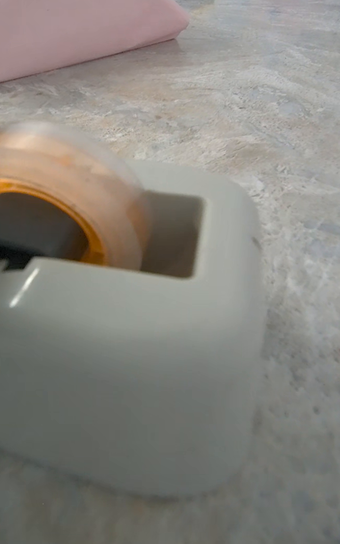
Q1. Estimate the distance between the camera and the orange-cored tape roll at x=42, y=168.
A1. 0.063 meters

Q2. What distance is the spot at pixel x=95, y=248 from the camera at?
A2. 0.074 meters

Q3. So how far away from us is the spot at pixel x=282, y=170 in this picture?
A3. 0.167 meters

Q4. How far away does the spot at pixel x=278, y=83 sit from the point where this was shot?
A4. 0.237 meters

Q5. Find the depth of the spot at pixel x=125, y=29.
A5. 0.265 meters

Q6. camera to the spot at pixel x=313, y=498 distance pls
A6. 0.090 meters

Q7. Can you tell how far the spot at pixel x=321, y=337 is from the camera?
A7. 0.113 meters

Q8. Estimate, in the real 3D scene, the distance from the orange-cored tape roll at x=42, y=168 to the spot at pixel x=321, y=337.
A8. 0.089 meters

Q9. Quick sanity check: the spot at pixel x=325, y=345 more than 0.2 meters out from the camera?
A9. no

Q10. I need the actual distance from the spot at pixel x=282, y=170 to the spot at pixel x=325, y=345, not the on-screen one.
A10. 0.089 meters

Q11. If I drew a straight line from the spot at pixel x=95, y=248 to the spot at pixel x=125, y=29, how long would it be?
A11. 0.282 meters

